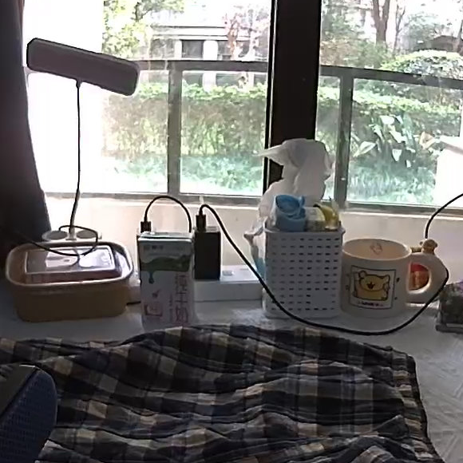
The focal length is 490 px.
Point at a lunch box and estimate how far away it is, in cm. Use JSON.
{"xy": [67, 279], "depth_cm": 56.0}
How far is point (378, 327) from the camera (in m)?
0.582
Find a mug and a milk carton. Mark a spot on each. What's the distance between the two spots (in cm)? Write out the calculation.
Mug: at (380, 279), depth: about 59.9 cm
Milk carton: at (166, 279), depth: about 57.4 cm
Difference in the image plane: about 26.1 cm
Depth difference = 59.9 - 57.4 = 2.5 cm
Straight-line distance = sqrt(difference in the image plane^2 + depth difference^2) = sqrt(26.1^2 + 2.5^2) = 26.2 cm
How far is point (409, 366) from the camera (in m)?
0.464
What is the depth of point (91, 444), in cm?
34.1
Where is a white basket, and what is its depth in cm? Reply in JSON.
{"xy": [305, 266], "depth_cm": 59.3}
